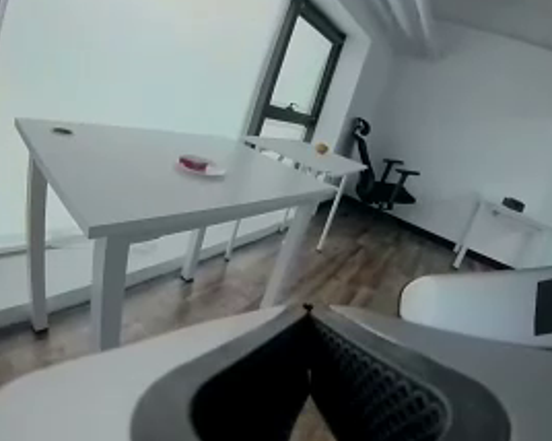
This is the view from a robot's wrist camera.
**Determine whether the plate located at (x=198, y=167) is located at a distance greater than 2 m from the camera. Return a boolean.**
false

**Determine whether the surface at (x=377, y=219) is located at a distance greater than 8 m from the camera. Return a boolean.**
false

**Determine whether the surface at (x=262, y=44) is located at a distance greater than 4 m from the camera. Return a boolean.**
false

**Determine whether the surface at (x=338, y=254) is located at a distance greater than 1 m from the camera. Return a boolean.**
true

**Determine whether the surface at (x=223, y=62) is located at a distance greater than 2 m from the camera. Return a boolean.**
false

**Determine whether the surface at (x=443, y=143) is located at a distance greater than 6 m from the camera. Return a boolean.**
false

